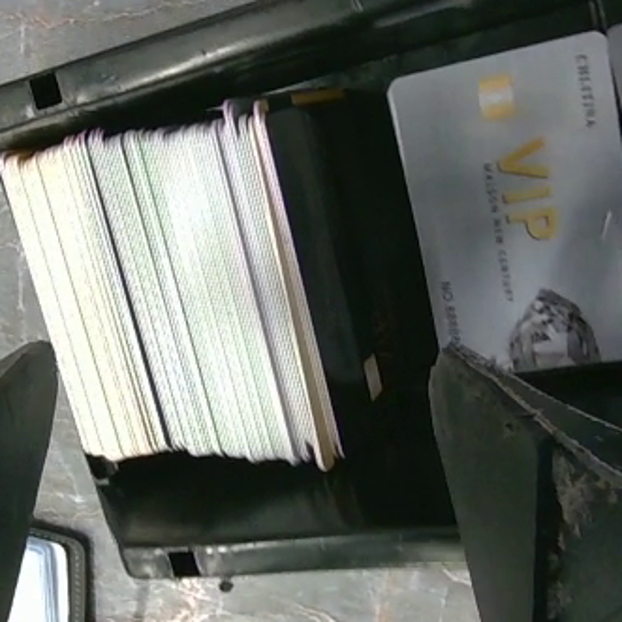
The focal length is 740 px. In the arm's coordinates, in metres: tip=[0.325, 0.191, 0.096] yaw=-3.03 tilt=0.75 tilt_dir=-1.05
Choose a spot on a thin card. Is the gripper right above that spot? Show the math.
Thin card: pixel (510, 136)
Where the gripper would land: (278, 323)
Error right in the picture ≈ 0.049 m
Error up in the picture ≈ 0.043 m
Picture right, in the arm's axes = (cos(yaw), sin(yaw)) = (cos(-3.03), sin(-3.03)) = (-0.994, -0.111)
Picture up, in the arm's axes = (-sin(yaw), cos(yaw)) = (0.111, -0.994)
Move = error right × picture right + error up × picture up = 0.049 × (-0.994, -0.111) + 0.043 × (0.111, -0.994) = (-0.044, -0.048) m
New position = tip + move = (0.325, 0.191) + (-0.044, -0.048) = (0.281, 0.143) m
Distance to move = √((-0.044)² + (-0.048)²) = 0.065 m
Lined up (within 0.02 m)? 0.065 ≥ 0.02, so no
